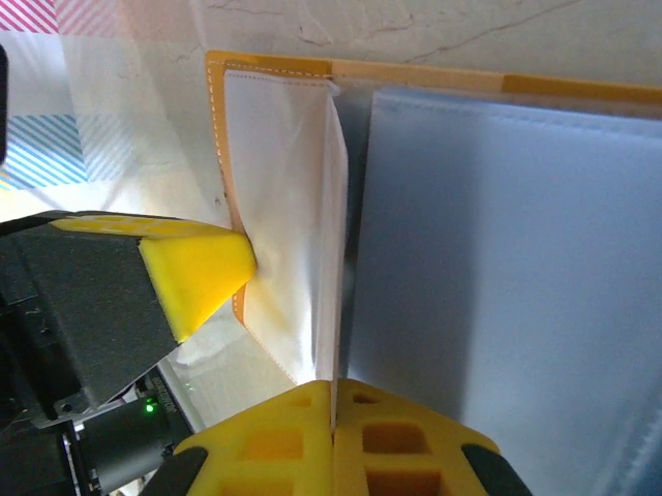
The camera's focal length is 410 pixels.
Question: To set a sponge in the opposite half of the image from the part of the open holder located at <434, 74>, should the robot put it in the right or left half?
Answer: Left.

Question: Swinging the camera left or right: which one points it more away from the open holder located at <434, 74>?
Answer: Left.

